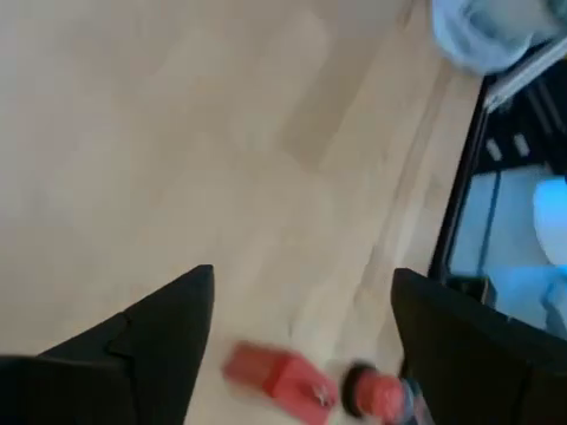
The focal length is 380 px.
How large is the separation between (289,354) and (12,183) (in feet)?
0.548

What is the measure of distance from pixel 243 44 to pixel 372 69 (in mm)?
164

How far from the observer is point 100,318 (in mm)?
196

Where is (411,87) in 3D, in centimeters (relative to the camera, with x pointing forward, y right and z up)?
(44.0, 14.5, 14.1)

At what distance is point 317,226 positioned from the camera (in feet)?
1.026

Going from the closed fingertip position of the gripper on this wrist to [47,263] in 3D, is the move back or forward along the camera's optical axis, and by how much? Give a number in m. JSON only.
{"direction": "forward", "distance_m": 0.073}

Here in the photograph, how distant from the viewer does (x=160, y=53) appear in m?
0.238

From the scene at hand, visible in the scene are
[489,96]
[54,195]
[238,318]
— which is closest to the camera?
[54,195]

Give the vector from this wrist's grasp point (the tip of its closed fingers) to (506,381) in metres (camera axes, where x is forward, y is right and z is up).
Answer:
(-0.046, 0.031, -0.008)

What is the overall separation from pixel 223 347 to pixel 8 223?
14.0 cm

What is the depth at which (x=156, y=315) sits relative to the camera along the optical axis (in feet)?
0.236

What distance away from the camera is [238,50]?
11.01 inches

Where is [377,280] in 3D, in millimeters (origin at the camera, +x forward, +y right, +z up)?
(357, 86, -63)

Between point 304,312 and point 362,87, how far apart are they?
224 mm

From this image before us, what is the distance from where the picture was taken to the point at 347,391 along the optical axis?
30.5 cm

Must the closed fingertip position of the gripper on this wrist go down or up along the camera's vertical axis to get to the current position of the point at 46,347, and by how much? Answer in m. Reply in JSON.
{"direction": "down", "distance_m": 0.045}

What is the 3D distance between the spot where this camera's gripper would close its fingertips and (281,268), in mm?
174

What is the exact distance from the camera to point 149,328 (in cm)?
6.6

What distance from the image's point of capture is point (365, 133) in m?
0.371

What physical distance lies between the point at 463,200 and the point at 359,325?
24.2 centimetres

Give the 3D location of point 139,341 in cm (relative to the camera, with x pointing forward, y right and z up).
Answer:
(6.2, -2.4, -2.1)

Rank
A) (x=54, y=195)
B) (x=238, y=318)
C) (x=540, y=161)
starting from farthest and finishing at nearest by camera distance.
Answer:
(x=540, y=161)
(x=238, y=318)
(x=54, y=195)

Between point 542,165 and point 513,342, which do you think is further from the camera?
point 542,165

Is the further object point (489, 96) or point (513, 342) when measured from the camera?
point (489, 96)

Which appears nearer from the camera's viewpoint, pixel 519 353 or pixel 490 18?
pixel 519 353

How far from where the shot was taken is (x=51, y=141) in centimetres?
19.1

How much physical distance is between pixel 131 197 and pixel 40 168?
4.8cm
